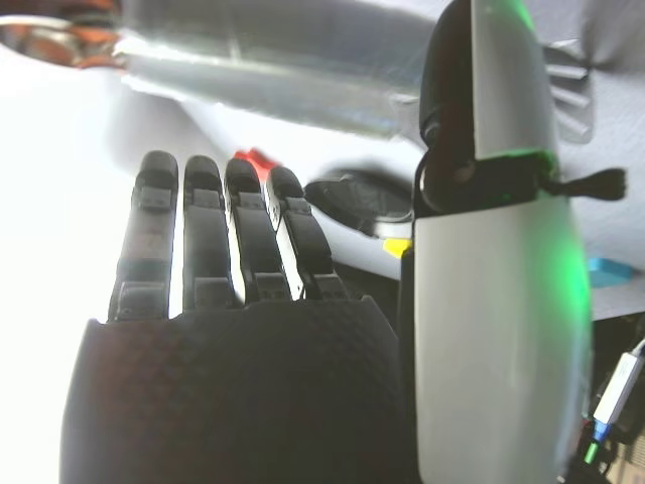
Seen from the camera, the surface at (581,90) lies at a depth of 7 inches.
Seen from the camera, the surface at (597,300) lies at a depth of 17 inches.
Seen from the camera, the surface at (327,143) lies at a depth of 13 inches.
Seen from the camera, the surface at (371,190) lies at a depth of 15 inches.
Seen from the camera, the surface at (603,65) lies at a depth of 6 inches.
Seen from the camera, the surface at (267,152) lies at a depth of 16 inches.
